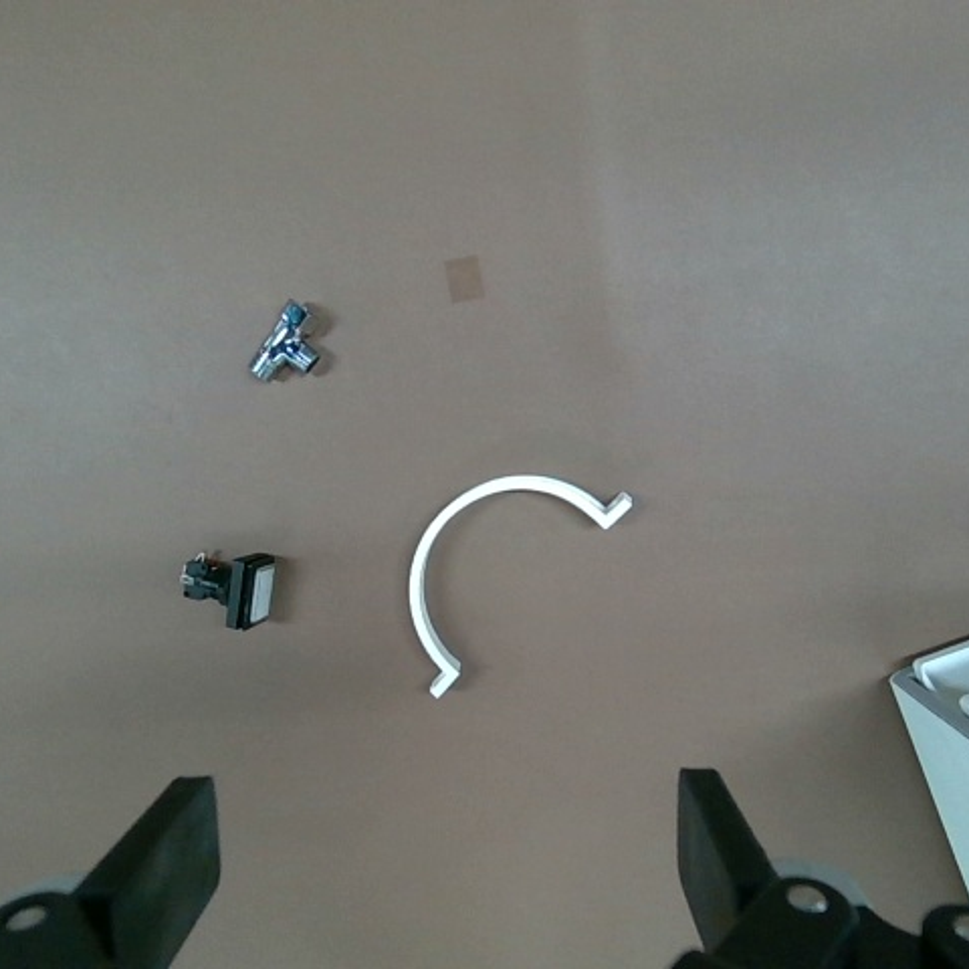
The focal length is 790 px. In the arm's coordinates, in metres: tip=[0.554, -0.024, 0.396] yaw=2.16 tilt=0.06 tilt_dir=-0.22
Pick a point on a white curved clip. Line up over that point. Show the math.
White curved clip: at (519, 483)
Spot straight below the gripper: (510, 508)
Offset right in the picture: about 0.006 m
Offset up in the picture: about 0.019 m
Picture right, in the arm's axes = (cos(yaw), sin(yaw)) = (cos(2.16), sin(2.16)) = (-0.556, 0.831)
Picture up, in the arm's axes = (-sin(yaw), cos(yaw)) = (-0.831, -0.556)
Move = offset right * picture right + offset up * picture up = 0.006 * (-0.556, 0.831) + 0.019 * (-0.831, -0.556) = (-0.019, -0.006) m
New position = tip + move = (0.554, -0.024) + (-0.019, -0.006) = (0.535, -0.030) m
Distance to move = sqrt((-0.019)^2 + (-0.006)^2) = 0.01992 m
Lined up before moving (within 0.02 m)? 0.01992 < 0.02, so yes
